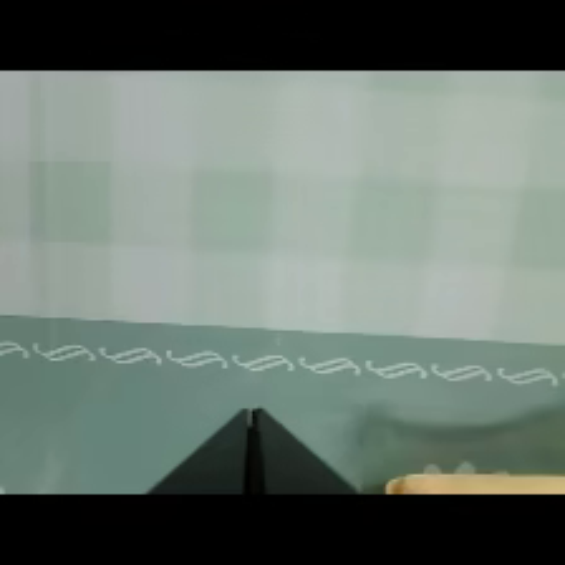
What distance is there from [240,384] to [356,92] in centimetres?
16.4

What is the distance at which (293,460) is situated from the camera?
150 mm

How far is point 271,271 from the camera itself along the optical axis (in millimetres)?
306

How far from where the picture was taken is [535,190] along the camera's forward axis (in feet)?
0.97

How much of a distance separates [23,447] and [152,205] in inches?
6.31

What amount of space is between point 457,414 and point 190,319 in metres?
0.16

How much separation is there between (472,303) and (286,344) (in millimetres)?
102

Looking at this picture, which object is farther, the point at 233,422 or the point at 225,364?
the point at 225,364

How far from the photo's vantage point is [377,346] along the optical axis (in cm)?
31.8

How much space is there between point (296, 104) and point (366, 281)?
0.318 ft

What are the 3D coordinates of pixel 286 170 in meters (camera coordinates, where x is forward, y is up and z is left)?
(0.291, 0.072, -0.021)

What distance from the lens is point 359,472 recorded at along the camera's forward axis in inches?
13.40

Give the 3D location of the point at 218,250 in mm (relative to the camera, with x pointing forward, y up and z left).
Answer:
(303, 33, 14)

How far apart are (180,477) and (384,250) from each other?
0.658ft

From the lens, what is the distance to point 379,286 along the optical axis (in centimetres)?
30.8

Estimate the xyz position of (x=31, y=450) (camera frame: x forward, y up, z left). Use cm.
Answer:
(33.6, -7.9, 12.4)

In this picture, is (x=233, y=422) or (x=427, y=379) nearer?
(x=233, y=422)

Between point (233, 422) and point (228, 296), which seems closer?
point (233, 422)

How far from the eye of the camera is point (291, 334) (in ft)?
1.04

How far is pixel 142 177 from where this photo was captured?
293 millimetres

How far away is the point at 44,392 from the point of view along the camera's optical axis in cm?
32.7
